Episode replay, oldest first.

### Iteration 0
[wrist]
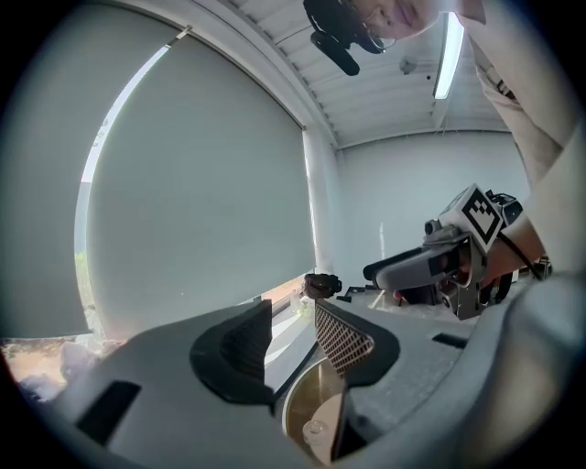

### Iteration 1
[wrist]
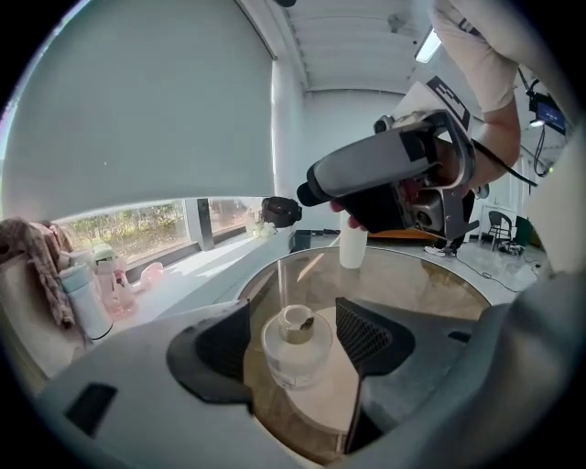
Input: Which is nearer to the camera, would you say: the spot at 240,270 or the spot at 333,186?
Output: spot at 333,186
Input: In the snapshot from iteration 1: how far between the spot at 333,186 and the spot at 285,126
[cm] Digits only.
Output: 170.3
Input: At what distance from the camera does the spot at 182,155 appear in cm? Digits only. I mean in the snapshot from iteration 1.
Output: 47.3
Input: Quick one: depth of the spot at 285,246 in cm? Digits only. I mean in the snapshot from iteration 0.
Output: 115.3
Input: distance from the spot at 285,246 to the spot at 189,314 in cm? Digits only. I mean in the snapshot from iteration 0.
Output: 81.7
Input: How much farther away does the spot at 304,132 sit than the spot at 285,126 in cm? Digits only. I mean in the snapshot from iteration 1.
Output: 80.7
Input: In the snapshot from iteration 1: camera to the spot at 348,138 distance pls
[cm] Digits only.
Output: 208.2
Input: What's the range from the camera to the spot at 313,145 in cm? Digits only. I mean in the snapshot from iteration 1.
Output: 222.1
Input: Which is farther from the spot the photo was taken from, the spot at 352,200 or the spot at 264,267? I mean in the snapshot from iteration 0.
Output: spot at 352,200
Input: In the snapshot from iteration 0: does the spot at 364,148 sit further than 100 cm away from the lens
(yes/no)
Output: Yes.
